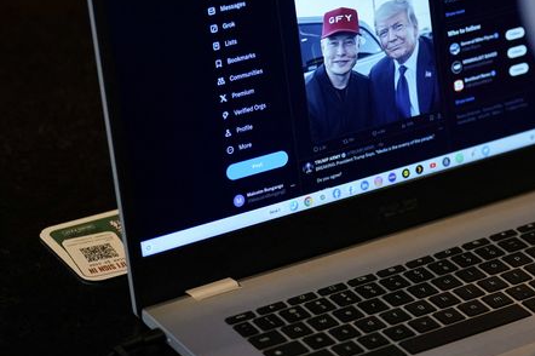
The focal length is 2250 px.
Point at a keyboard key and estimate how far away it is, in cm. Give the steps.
Location: (464, 329)
Endpoints: (401, 346), (527, 310)
Size in pixels = √((527 - 401)² + (346 - 310)²) = 131 px
Actual size ≈ 7.8 cm
Depth = focal length · actual size / size in pixels = 2250 · 7.8 / 131 = 134.0 cm
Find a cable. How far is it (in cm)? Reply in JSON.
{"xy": [127, 350], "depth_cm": 133.6}
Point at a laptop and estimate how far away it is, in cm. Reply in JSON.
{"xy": [333, 124], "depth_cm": 141.1}
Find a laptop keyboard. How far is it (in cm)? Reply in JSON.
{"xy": [454, 292], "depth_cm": 137.6}
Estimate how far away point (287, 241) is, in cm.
141.0
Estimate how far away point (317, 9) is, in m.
1.394
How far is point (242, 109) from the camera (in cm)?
138.2
